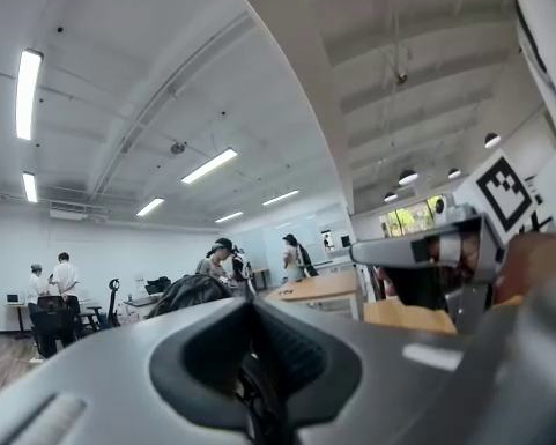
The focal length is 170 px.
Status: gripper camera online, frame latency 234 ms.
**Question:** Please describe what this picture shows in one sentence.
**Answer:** The picture shows a wide-angle view of a bright, white-walled workspace with several people standing near tables, long ceiling lights, and grey and black gripper equipment in the foreground.

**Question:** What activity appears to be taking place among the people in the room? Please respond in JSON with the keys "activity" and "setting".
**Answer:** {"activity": "people standing and working near tables", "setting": "indoor workspace"}

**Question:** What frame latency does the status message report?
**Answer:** The reported frame latency is 234 ms.

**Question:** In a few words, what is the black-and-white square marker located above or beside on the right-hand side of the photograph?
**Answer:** Beside a grey mechanical device

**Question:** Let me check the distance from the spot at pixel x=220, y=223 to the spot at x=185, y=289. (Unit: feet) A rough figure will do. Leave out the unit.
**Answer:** 22

